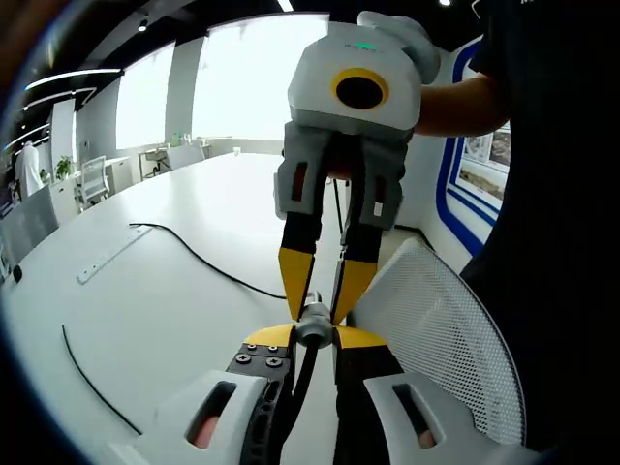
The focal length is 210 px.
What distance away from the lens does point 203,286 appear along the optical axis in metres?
0.338

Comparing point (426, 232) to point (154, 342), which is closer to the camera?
point (154, 342)

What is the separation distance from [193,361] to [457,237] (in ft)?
7.105

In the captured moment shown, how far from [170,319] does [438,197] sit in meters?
2.435

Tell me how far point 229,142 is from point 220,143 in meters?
0.144

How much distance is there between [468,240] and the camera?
58.98 inches

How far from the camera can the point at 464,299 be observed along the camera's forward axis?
0.568 feet

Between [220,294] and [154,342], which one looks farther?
[220,294]

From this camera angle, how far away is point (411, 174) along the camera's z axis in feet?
7.163

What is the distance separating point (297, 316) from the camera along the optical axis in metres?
0.127

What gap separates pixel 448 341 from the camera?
170mm

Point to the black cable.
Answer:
(301, 374)

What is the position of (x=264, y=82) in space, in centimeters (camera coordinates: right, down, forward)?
(-61.1, -192.0, 201.6)

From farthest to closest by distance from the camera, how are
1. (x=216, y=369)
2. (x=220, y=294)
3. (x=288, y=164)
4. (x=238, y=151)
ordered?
(x=238, y=151) > (x=220, y=294) > (x=216, y=369) > (x=288, y=164)

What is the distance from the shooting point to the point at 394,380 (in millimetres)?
54

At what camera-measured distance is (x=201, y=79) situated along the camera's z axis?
2.003m

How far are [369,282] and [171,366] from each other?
28.0 cm

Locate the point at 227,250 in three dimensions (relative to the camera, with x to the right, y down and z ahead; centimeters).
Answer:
(-20.1, 3.5, 44.9)
